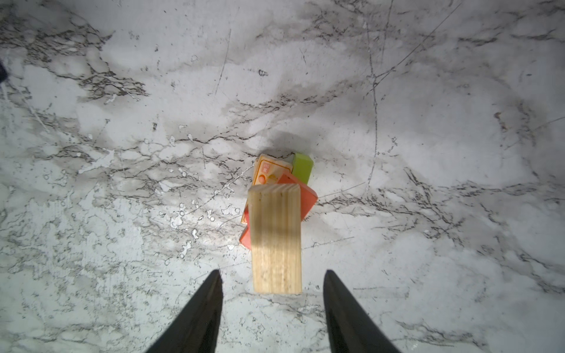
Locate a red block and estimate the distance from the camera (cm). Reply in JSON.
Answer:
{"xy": [306, 199], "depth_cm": 13.7}

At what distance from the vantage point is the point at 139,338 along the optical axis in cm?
24.4

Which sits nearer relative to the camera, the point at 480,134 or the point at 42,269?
the point at 480,134

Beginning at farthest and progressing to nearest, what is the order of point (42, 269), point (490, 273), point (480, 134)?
point (42, 269)
point (490, 273)
point (480, 134)

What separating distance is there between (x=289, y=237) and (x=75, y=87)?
0.24m

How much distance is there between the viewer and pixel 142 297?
232 millimetres

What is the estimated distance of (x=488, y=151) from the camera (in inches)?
7.06

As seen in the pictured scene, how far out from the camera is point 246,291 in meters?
0.22

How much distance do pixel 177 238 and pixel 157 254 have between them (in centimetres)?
3.1

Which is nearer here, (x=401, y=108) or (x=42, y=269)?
(x=401, y=108)

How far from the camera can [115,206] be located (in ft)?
0.70

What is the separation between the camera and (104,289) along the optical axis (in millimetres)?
234

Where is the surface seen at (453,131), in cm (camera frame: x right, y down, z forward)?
(16.2, -3.2, 17.8)

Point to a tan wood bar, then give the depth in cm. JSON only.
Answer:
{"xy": [275, 239], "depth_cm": 11.2}

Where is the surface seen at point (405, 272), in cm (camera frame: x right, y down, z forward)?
(13.7, 10.1, 20.6)

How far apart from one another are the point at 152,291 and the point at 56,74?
0.23 metres

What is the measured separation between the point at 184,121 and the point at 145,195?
0.283 ft

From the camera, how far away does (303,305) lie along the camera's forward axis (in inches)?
8.69

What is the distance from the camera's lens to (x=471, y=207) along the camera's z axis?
18.9cm

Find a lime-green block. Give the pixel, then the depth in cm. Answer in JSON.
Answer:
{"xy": [302, 168], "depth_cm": 16.3}
